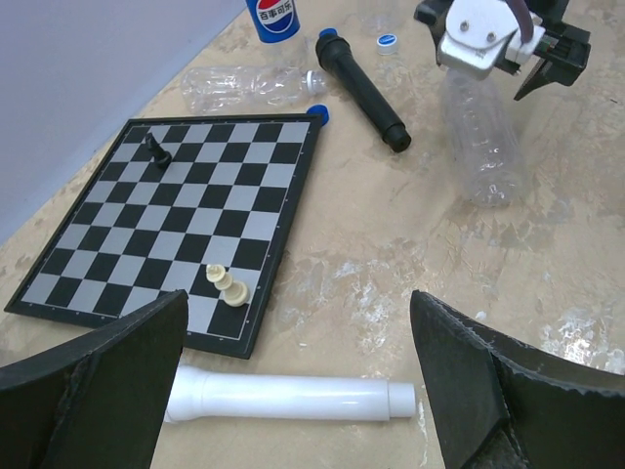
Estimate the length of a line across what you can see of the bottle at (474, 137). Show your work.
True size ≈ 6.4 cm
Endpoints: (451, 143), (512, 128)
Size in the image = √((512 − 451)² + (143 − 128)²) = 63 px
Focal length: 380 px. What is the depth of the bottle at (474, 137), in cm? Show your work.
Depth = focal length × true size ÷ size in the image = 380 × 6.4 ÷ 63 = 38.6 cm
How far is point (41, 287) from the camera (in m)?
0.437
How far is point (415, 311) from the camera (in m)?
0.140
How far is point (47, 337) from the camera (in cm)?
42.2
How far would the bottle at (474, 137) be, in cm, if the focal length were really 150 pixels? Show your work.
Depth = focal length × true size ÷ size in the image = 150 × 6.4 ÷ 63 = 15.2 cm
